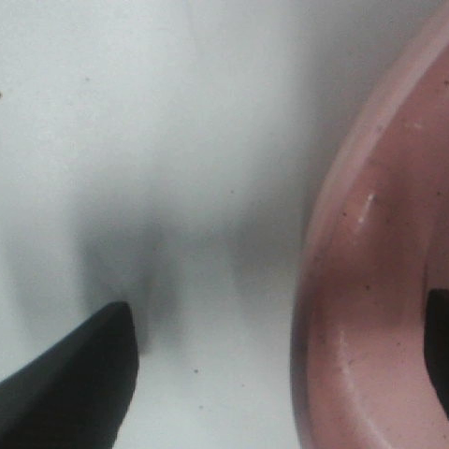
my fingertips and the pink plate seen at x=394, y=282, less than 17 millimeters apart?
No.
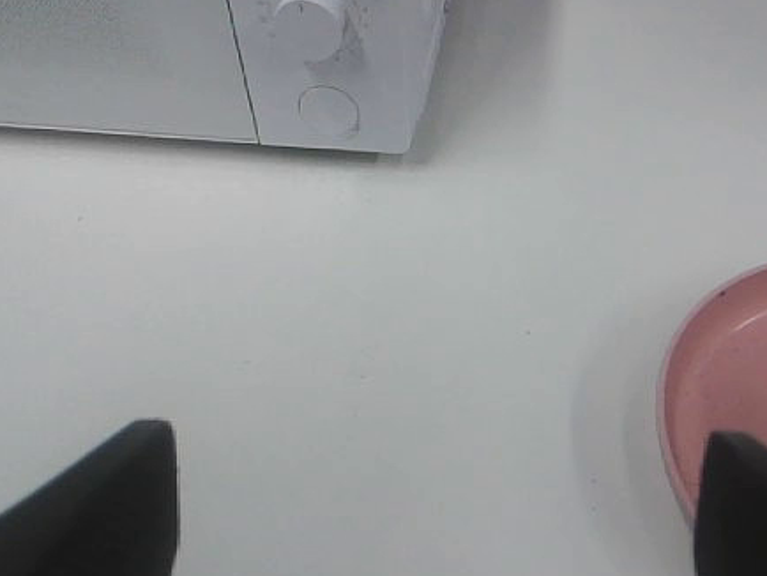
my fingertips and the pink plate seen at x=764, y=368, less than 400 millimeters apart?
Yes.
